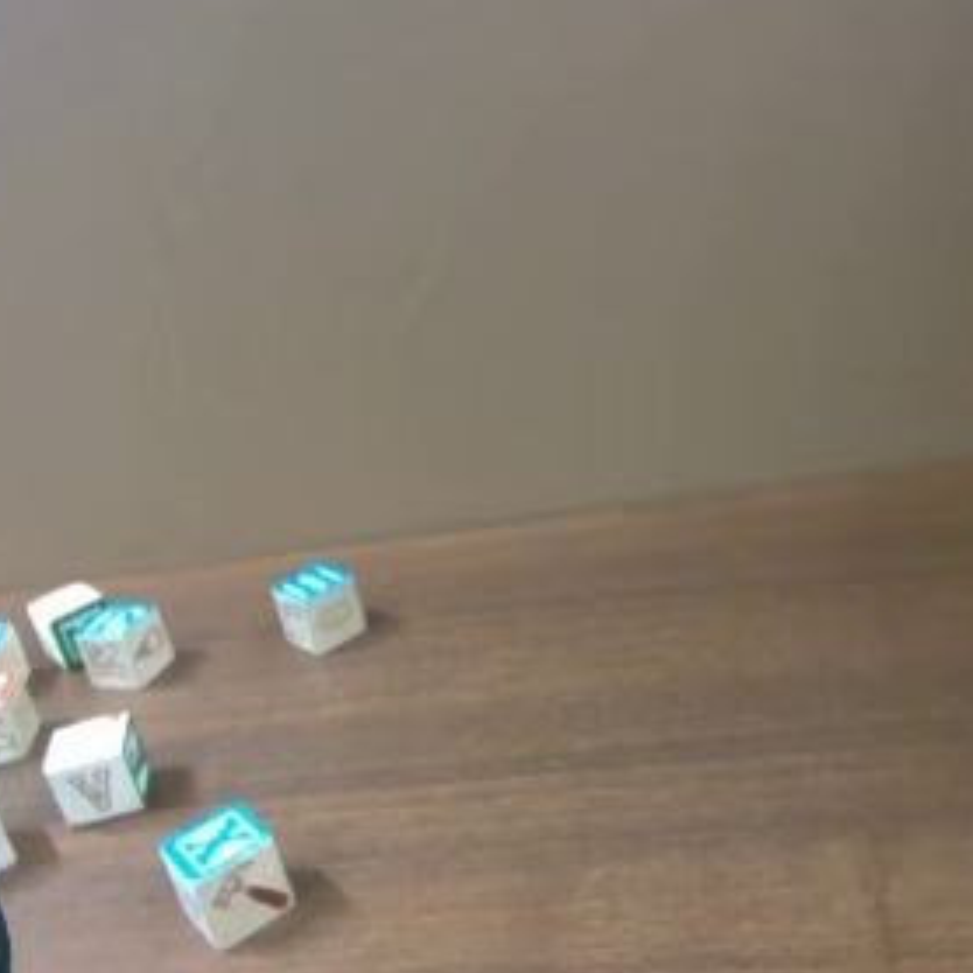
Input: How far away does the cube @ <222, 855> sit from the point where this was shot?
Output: 14.2 inches
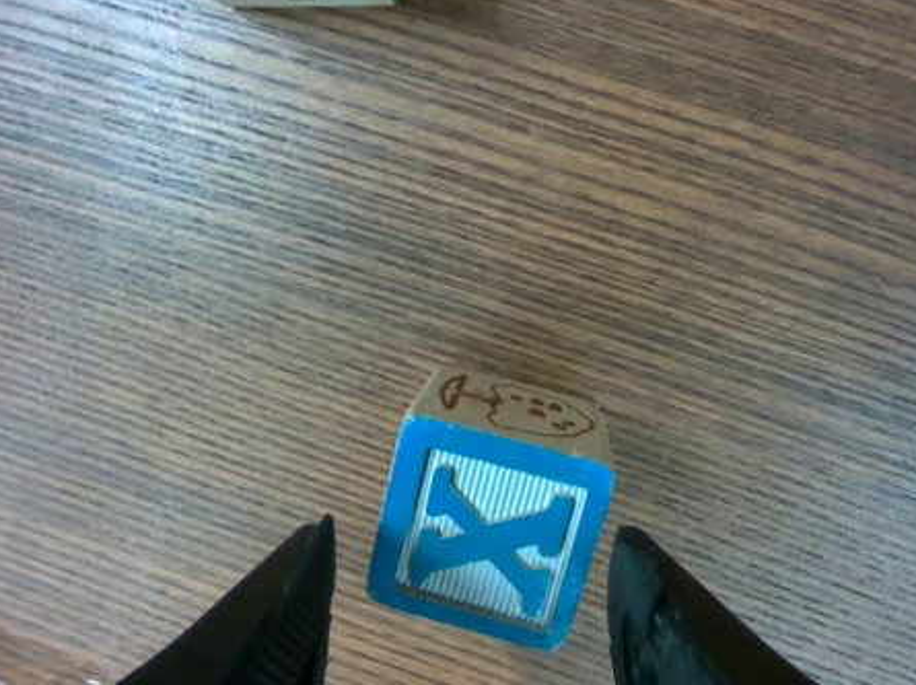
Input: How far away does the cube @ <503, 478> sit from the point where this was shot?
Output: 3.3 inches
